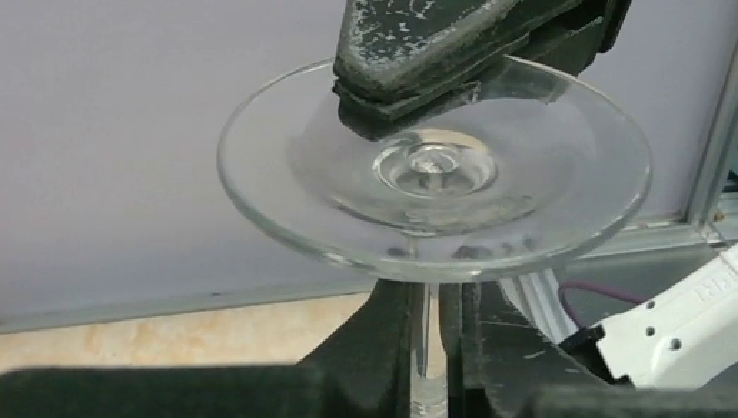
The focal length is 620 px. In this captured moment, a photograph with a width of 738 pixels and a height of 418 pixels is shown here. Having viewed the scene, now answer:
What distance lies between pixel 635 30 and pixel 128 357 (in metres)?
0.613

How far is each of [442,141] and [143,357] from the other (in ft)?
1.996

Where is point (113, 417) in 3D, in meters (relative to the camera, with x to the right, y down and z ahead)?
(-0.013, 0.011, 0.035)

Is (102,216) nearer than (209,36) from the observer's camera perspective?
No

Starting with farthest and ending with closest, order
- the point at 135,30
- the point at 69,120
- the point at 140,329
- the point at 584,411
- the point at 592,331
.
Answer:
the point at 140,329 > the point at 69,120 > the point at 135,30 > the point at 592,331 > the point at 584,411

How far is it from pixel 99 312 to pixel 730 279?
62.7 centimetres

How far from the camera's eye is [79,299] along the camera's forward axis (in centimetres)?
76.3

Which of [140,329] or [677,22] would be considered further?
[140,329]

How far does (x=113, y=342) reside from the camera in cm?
67.6

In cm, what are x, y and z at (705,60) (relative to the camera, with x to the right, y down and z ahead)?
(36.4, -16.0, 62.2)

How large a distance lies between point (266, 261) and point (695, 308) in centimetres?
49.5

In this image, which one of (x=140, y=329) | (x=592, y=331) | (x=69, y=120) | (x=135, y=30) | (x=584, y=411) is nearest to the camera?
(x=584, y=411)

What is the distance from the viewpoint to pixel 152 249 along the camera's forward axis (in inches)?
28.81

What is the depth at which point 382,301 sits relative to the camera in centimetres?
10.4

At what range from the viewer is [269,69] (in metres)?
0.604

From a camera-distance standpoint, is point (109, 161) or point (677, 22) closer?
point (677, 22)

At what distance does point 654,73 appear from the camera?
62.7 cm

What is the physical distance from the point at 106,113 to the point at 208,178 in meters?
0.115

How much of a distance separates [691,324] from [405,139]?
336 mm

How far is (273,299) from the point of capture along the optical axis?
705 mm

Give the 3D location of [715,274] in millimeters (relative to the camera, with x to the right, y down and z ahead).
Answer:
(228, 43, 384)

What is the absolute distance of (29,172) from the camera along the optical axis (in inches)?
26.01

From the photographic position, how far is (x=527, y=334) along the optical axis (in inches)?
3.63
